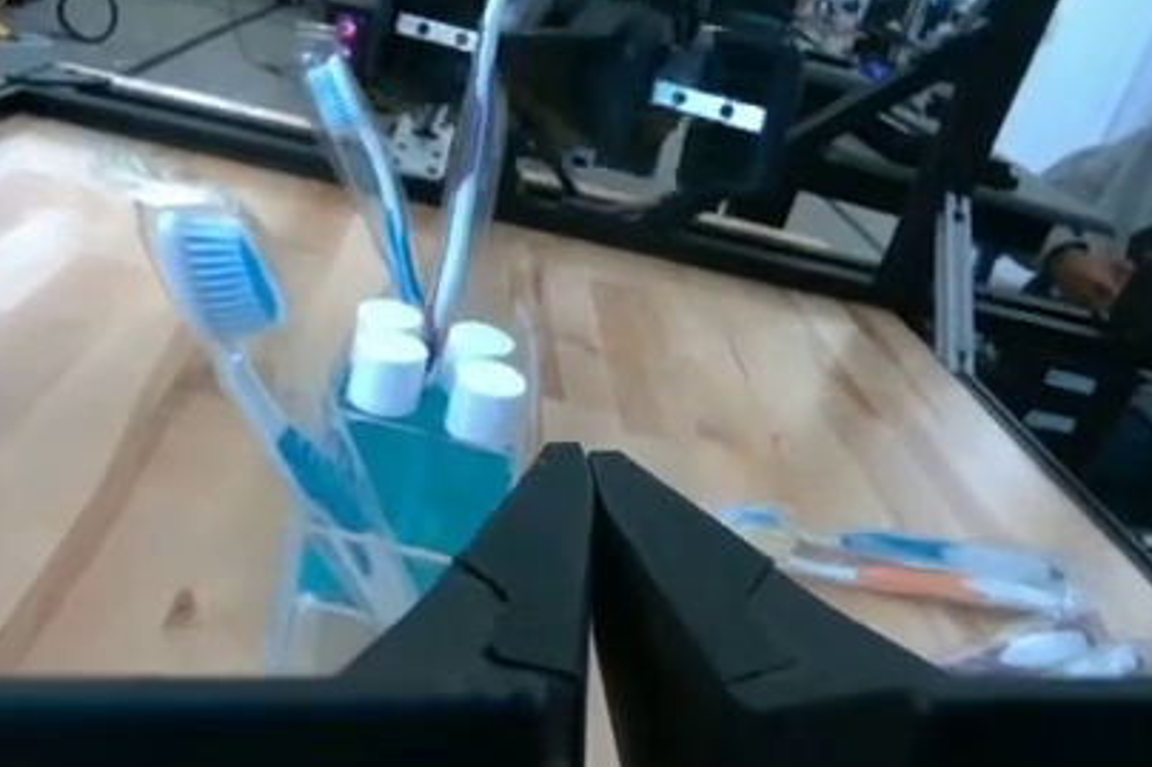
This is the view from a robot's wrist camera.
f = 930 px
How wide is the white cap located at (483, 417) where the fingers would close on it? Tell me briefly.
The white cap located at (483, 417): about 0.9 inches.
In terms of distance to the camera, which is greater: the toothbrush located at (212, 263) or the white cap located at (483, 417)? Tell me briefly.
Farther: the white cap
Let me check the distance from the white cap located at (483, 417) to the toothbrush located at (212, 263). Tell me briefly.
Roughly 5.3 inches in a straight line.
